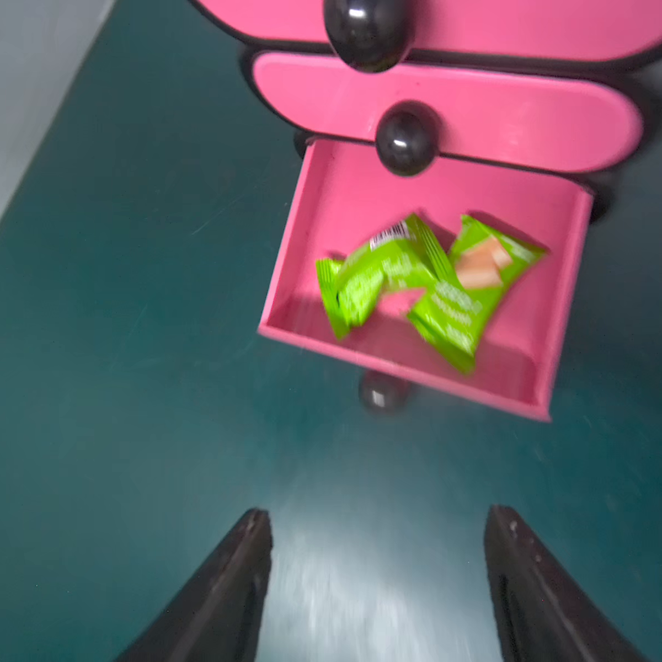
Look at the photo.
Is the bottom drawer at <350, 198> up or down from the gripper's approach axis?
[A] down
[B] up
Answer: B
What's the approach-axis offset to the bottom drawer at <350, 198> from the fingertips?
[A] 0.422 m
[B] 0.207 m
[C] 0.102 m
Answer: B
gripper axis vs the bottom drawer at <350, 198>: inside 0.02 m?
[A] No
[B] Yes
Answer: A
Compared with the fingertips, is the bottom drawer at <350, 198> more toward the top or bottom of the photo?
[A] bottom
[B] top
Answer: B
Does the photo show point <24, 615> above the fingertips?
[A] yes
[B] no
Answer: B
